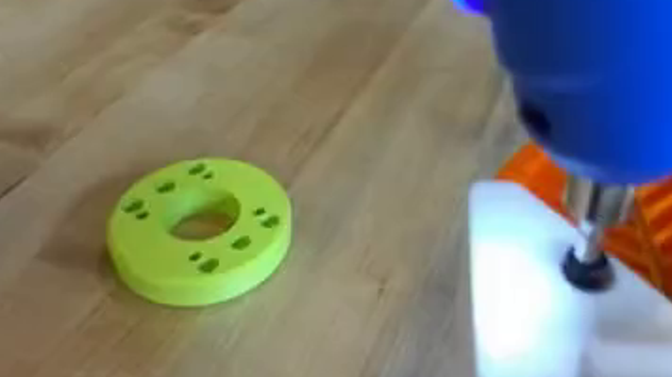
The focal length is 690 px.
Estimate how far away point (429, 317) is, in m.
0.337
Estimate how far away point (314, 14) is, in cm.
55.8
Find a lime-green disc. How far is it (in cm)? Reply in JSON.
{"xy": [187, 272], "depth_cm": 31.8}
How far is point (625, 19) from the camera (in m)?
0.106
